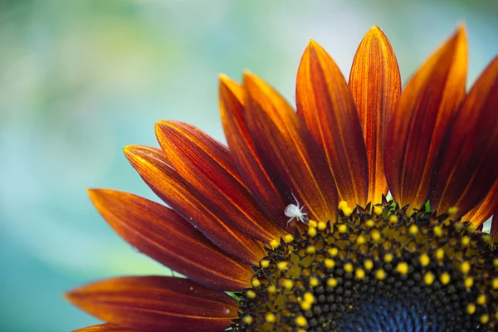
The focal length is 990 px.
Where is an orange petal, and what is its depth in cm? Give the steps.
Pixel: (424, 120)
Opposite edges: (396, 200), (461, 27)
Size in the image = sqrt((461 - 396)^2 + (200 - 27)^2) = 185 px
Actual size ≈ 4.6 cm
Distance = focal length * actual size / size in the image = 990 * 4.6 / 185 = 24.6 cm
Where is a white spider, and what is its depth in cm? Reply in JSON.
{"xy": [295, 212], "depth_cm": 25.9}
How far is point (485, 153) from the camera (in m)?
0.243
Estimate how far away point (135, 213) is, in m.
0.249
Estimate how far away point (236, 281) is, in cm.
26.7
